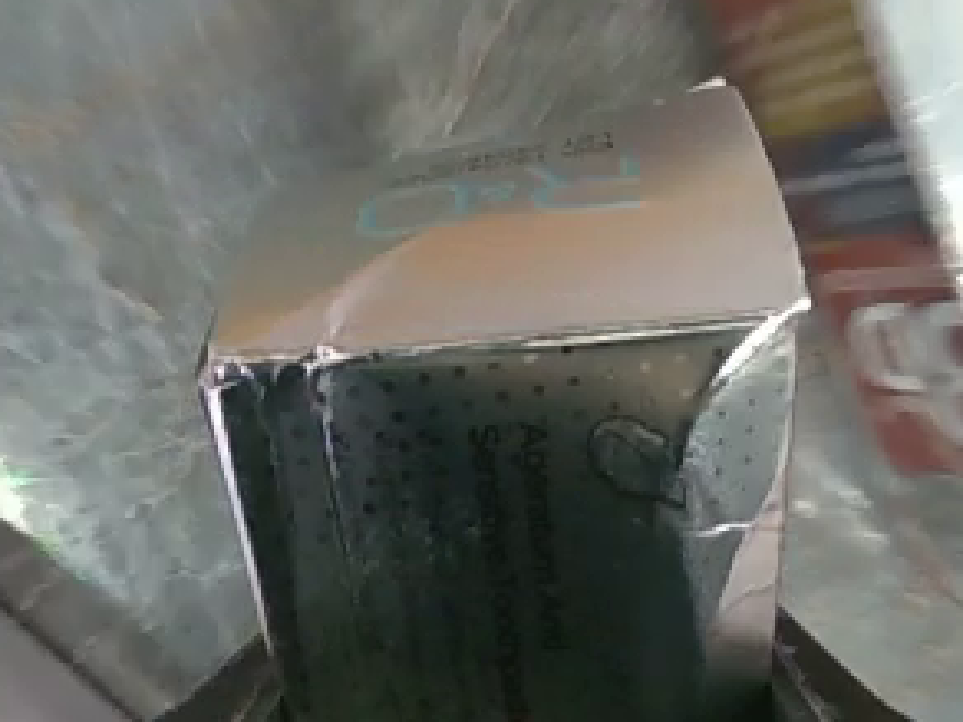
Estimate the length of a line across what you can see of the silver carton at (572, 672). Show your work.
Real size: about 4.1 cm
Endpoints: (285, 672), (766, 672)
Size in the image = 766 - 285 = 481 px
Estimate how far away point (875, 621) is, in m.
0.260
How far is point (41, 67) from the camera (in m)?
0.205
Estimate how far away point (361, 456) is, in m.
0.098
